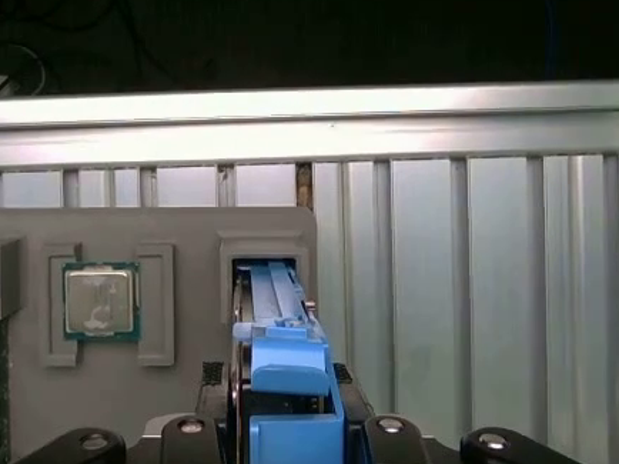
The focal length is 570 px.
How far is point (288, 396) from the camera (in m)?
0.131
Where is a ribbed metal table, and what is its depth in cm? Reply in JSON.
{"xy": [505, 276], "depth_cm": 29.0}
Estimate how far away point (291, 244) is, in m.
0.268
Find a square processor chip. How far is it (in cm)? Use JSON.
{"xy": [101, 300], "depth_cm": 26.9}
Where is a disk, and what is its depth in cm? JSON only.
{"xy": [287, 367], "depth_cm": 13.1}
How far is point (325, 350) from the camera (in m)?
0.138
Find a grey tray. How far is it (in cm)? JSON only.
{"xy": [184, 233], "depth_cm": 28.1}
